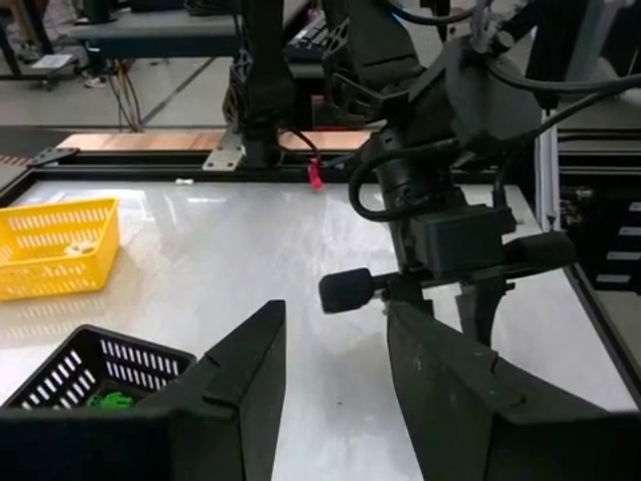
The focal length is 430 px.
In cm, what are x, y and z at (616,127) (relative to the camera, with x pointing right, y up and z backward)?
(178.8, 68.4, -269.2)

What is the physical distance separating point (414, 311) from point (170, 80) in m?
4.10

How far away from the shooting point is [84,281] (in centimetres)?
44.2

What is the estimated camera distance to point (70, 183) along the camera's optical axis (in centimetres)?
64.6

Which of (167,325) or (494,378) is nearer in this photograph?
(494,378)

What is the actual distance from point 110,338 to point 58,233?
9.56 inches

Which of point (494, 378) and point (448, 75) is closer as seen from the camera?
point (494, 378)

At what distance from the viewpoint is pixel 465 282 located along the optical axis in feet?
1.01

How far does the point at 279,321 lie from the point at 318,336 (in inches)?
12.55

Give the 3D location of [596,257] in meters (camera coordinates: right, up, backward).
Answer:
(0.402, -0.024, -0.647)

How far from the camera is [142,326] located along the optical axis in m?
0.41

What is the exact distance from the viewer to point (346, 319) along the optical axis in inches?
16.37

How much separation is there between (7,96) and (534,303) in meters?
4.52

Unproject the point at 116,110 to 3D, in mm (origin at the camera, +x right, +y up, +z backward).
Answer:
(-1569, 1003, -3245)

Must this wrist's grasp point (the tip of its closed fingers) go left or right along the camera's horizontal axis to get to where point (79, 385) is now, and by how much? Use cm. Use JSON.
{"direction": "left", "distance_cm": 20.0}

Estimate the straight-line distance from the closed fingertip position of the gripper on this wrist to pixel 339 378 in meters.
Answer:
0.27

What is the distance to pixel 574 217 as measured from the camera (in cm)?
63.0

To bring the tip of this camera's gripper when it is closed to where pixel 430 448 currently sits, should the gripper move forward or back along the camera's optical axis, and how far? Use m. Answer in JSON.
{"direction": "back", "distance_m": 0.029}

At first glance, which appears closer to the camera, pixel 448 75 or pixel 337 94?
pixel 448 75

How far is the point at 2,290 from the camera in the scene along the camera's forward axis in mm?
431

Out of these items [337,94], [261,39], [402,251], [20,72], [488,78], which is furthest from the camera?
[20,72]

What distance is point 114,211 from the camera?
48.0 centimetres

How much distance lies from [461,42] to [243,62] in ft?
1.06

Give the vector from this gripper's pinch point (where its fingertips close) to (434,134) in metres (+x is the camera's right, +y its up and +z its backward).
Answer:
(0.071, 0.091, -0.182)

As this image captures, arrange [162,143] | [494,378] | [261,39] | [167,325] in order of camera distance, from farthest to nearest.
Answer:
[162,143] → [261,39] → [167,325] → [494,378]

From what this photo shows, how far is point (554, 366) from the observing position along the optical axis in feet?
1.21

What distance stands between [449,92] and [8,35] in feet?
17.01
